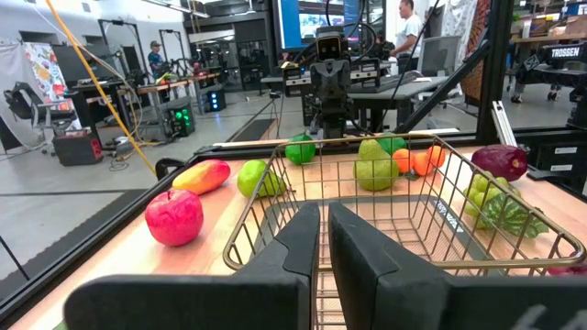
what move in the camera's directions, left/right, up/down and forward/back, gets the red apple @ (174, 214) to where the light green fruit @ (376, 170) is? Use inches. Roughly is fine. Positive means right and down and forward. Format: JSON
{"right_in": 12, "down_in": -2, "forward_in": 5}
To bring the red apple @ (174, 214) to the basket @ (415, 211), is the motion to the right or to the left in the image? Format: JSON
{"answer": "right"}
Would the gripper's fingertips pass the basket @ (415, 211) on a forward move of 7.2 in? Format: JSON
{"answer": false}
